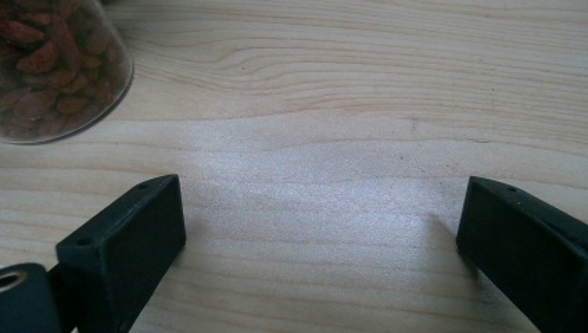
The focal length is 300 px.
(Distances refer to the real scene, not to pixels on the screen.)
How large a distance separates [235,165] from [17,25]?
7.6cm

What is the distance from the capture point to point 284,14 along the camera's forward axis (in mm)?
150

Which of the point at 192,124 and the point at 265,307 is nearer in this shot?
the point at 265,307

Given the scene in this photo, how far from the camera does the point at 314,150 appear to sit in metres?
0.113

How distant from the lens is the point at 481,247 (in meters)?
0.076

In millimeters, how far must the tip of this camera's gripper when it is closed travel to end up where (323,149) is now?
13

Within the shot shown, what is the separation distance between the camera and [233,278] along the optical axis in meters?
0.092

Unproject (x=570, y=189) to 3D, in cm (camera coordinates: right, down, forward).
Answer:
(9.7, 0.8, 10.5)

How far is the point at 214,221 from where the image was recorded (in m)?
0.100

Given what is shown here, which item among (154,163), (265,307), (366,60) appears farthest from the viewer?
(366,60)

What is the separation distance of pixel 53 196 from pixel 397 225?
11.8cm

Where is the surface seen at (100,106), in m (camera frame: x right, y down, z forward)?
(-0.075, -0.023, 0.116)

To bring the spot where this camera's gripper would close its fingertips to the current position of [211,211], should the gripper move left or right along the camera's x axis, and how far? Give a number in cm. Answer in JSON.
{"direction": "left", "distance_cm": 3.6}

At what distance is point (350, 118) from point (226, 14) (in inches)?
3.34

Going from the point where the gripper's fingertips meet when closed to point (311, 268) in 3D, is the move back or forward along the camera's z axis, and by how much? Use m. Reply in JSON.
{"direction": "back", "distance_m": 0.019}

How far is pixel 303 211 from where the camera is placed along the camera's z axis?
102 millimetres

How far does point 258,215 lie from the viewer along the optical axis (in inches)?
3.97

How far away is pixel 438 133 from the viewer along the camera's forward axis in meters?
0.116

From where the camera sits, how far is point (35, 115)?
4.08 inches

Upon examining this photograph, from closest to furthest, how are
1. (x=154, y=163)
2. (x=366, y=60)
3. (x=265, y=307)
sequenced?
(x=265, y=307), (x=154, y=163), (x=366, y=60)

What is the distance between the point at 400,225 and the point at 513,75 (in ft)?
0.296

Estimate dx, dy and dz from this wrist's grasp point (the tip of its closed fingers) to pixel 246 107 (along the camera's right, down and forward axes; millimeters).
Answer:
(-28, -30, 10)

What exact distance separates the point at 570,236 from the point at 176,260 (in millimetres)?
97

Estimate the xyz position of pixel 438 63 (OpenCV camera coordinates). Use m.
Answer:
(0.065, -0.046, 0.134)

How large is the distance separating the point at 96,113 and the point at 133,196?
68 mm
